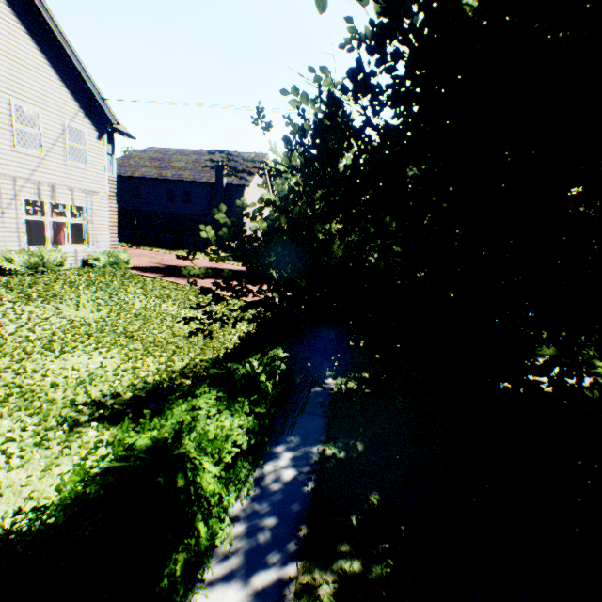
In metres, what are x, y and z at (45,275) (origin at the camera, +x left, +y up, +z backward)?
(9.99, 1.01, -11.77)

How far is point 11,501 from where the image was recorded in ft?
12.6

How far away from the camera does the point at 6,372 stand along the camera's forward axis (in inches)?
242

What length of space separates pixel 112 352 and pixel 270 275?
23.5 ft

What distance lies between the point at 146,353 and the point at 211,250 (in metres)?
25.7

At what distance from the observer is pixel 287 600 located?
3281 millimetres

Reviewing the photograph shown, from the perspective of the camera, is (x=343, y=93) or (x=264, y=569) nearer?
(x=343, y=93)

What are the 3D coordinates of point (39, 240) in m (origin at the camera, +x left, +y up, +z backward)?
(14.21, 3.29, -16.33)

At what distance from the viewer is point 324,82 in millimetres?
1947

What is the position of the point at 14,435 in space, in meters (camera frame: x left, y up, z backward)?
(4.53, -2.14, -4.77)

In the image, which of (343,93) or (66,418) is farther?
(66,418)

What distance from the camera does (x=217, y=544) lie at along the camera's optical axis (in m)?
3.68

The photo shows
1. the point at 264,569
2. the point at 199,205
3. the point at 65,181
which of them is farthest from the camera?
the point at 199,205

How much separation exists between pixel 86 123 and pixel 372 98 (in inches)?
666

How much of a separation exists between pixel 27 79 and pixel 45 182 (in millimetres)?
3474

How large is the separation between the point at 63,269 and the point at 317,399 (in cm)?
1228

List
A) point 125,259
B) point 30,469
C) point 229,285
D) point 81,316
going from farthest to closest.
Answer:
point 125,259 → point 81,316 → point 30,469 → point 229,285

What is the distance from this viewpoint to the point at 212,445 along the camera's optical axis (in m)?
3.16

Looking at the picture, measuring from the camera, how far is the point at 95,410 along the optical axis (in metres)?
5.59

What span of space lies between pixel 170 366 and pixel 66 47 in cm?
1346

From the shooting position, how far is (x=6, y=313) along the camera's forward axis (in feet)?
27.1

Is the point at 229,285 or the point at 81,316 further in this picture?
the point at 81,316

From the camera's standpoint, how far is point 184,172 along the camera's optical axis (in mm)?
33312
